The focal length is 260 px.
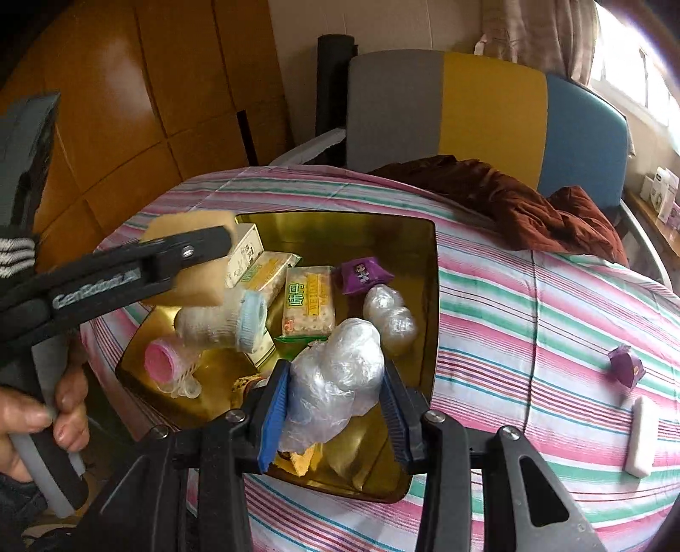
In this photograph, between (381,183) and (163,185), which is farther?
(163,185)

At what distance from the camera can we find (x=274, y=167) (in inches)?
24.42

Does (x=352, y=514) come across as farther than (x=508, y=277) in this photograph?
No

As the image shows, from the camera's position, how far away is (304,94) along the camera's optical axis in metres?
1.09

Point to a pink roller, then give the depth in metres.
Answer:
[164, 361], 0.175 metres

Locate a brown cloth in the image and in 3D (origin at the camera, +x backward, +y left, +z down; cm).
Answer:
[523, 208], at (-29.5, -28.0, -13.0)

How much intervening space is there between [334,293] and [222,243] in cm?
16.4

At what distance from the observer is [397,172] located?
0.63m

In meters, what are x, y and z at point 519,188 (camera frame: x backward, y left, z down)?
(-0.300, -0.284, -0.166)

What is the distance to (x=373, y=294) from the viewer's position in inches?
9.22

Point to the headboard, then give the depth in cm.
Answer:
(493, 111), 57.3 cm

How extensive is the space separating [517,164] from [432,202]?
579 mm

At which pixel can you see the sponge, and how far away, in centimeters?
(187, 289), 13.0 centimeters

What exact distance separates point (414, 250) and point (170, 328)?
0.969 feet

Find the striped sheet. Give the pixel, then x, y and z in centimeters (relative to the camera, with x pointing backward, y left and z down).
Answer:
(531, 323), at (-22.9, -22.0, 2.9)

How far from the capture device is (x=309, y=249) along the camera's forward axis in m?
0.35

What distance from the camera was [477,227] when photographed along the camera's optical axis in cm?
34.6

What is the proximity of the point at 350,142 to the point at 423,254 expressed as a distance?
0.84 meters

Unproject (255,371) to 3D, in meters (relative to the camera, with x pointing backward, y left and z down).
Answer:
(-0.237, 0.076, 0.072)

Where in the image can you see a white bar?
[642, 437]

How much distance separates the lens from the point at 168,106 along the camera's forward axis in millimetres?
638

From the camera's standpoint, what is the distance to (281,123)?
118.7 centimetres

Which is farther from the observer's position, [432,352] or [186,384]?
[186,384]
